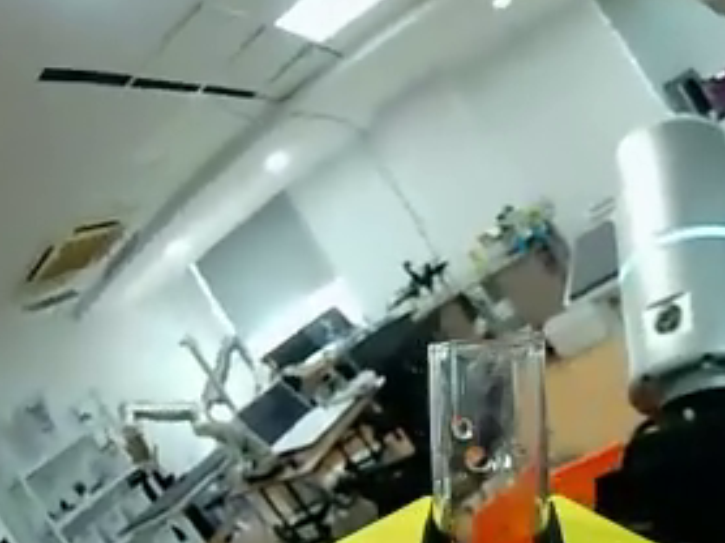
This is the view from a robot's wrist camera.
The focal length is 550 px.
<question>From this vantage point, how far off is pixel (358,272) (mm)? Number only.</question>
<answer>5679</answer>
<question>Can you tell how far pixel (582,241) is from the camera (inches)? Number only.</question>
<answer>102.7</answer>
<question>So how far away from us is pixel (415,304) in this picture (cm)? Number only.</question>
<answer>439.0</answer>
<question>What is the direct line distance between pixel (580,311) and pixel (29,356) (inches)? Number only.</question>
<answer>183.1</answer>
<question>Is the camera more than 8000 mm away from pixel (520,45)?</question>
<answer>no</answer>
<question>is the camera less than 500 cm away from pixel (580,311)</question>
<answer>yes</answer>
